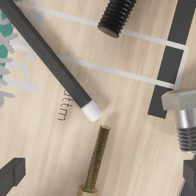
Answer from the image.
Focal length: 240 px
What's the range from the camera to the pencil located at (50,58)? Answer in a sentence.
The pencil located at (50,58) sits 6.3 inches from the camera.
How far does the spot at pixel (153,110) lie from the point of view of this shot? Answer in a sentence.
The spot at pixel (153,110) sits 6.8 inches from the camera.
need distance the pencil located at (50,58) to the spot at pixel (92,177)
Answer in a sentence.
As the crow flies, the pencil located at (50,58) to the spot at pixel (92,177) is 3.3 inches.
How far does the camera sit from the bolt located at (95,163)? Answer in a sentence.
The bolt located at (95,163) lies at roughly 6.5 inches from the camera.
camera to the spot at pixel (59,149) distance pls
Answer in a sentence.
Relative to the camera, the spot at pixel (59,149) sits at a depth of 6.9 inches.
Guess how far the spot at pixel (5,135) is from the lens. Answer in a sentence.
The distance from the camera to the spot at pixel (5,135) is 6.8 inches.
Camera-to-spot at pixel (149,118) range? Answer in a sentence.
The spot at pixel (149,118) sits 6.8 inches from the camera.
